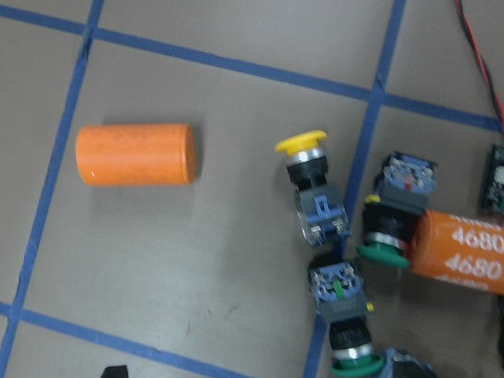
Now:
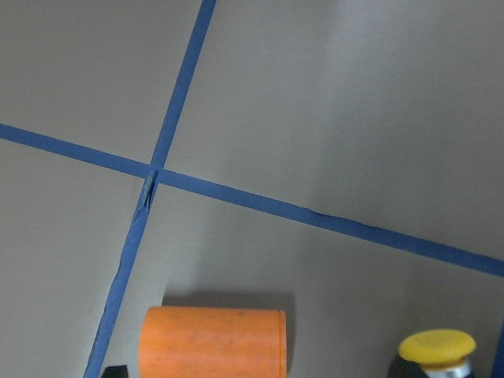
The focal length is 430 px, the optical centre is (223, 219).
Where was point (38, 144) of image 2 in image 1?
out of view
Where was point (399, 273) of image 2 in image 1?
[281, 100]
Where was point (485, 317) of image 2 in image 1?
[345, 130]
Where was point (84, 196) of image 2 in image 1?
[35, 52]
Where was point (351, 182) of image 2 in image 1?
[245, 31]
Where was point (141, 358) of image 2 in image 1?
[79, 160]
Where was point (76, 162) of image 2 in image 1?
[26, 25]
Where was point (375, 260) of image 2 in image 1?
[263, 91]
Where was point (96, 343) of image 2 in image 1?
[50, 166]
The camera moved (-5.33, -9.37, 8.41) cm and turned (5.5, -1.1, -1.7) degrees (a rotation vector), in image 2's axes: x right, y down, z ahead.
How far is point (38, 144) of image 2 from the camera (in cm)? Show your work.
Match in image 1: out of view, so can't triangulate
Estimated depth ≈ 29.8 cm
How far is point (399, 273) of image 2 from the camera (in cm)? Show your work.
Match in image 1: (281, 100)
Lens distortion: small
Corrected for the turn = (281, 100) rotated by (-5.5, 1.1, 1.7) degrees = (291, 145)
Shift in y = 145 - 273 = -128 px
Pixels from centre = 145 - 219 = -74 px
Depth = (focal length · move down - pixels from centre · move ahead) / shift = (430 · (-9.37) - (-74) · 8.41) / (-128) = (-4029.1 - (-622.34)) / (-128) = -3406.76 / (-128) = 26.6 cm
